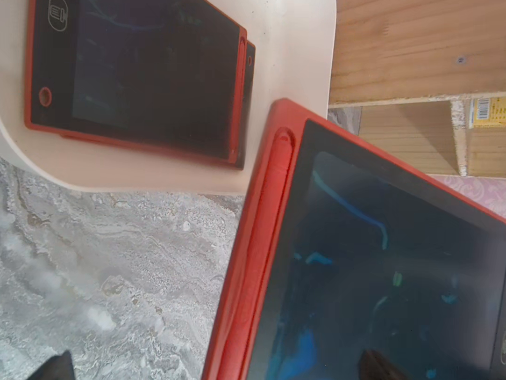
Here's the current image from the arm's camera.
Query: For the stylus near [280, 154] and the writing tablet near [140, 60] to be equally far from the camera by moving only the stylus, should the stylus go away from the camera or toward the camera?
Result: Away from the camera
Query: If the picture were mirrored horizontally, on which side of the stylus would the writing tablet show up, right or left?
Result: Right
Query: If the image were wrongly displayed as its mirror image, which way would one look from the writing tablet to find the stylus, right or left?
Result: Left
Query: Would the stylus need a longer hook than the writing tablet to pull it in to the camera?
Result: No
